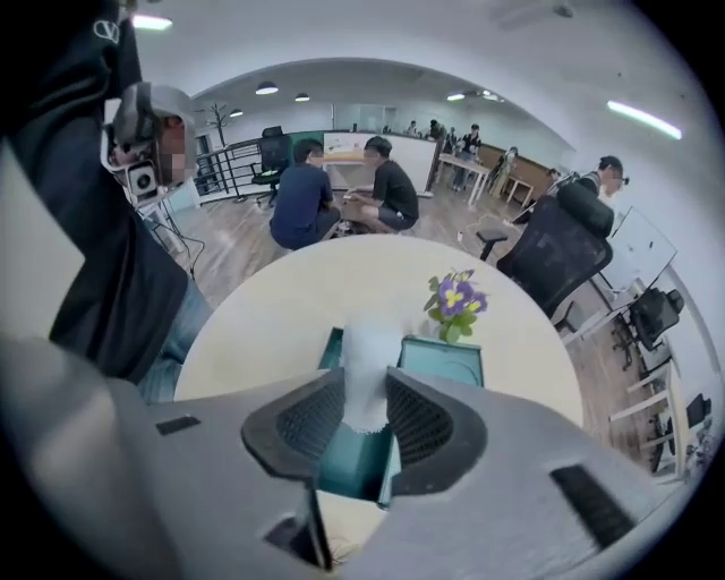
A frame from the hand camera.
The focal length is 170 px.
| greater camera distance (pixel (514, 296), the box at pixel (443, 365)) | Pixel (514, 296) |
| farther object (pixel (252, 219) | pixel (402, 221)) | Pixel (252, 219) |
| pixel (426, 205) range from camera | 9 feet |
| farther from camera (pixel (239, 361) vs pixel (437, 144)) | Pixel (437, 144) |
